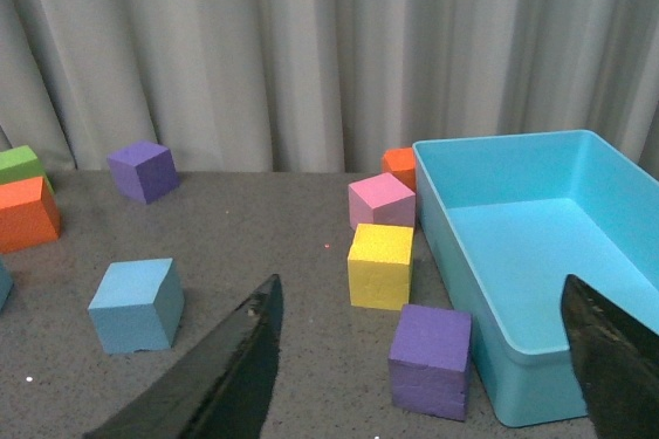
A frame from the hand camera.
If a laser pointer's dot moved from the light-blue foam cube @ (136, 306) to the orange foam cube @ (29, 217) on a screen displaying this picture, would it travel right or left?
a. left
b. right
a
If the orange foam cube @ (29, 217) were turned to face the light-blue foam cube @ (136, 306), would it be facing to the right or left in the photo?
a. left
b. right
b
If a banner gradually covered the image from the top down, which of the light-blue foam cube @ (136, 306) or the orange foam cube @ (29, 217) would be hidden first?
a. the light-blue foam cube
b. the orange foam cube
b
